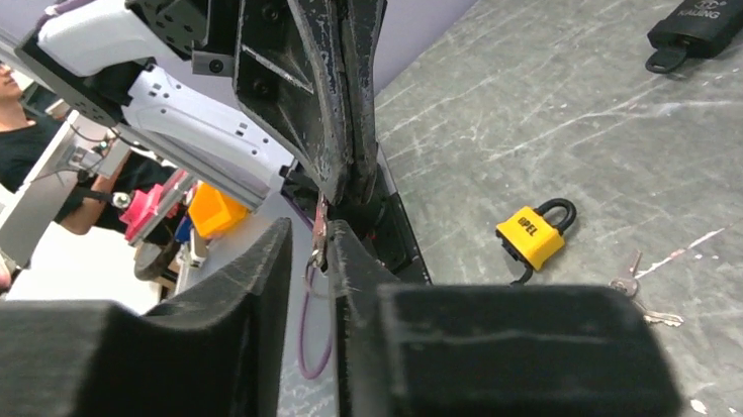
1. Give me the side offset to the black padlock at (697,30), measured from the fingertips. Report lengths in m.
0.310 meters right
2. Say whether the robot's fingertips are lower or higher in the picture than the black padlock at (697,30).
Lower
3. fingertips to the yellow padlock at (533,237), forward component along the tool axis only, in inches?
About 4.5 inches
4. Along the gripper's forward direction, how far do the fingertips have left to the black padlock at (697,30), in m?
About 0.240 meters
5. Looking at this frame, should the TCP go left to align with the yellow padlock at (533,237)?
No
